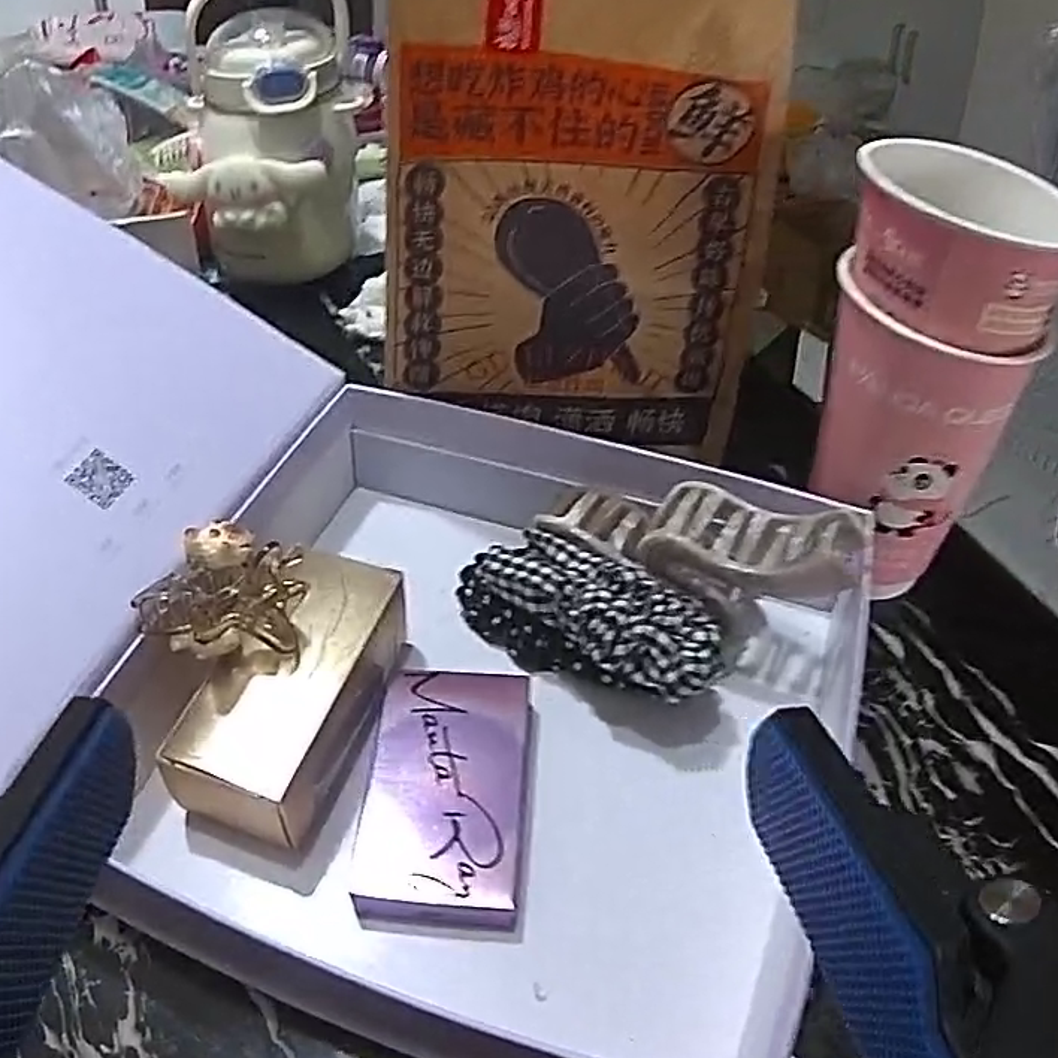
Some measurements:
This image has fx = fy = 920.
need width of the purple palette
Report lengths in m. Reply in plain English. I'd put it at 0.052 metres.
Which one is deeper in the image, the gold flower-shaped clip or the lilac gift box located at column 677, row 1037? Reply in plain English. The gold flower-shaped clip is the farther one.
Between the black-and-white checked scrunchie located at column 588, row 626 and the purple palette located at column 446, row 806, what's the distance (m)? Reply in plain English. Around 0.076 metres, point to point.
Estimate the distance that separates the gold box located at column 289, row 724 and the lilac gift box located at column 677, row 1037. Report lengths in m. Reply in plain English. Somewhere around 0.155 metres.
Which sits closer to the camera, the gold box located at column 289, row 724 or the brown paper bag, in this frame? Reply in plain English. Should be the gold box.
